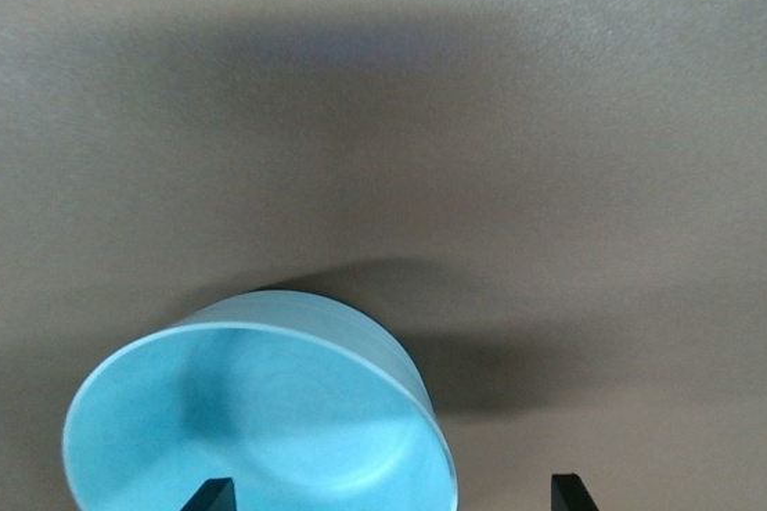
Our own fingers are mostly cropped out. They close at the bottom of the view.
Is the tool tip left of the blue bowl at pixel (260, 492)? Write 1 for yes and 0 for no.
0
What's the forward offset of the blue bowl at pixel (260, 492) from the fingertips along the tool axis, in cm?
4.8
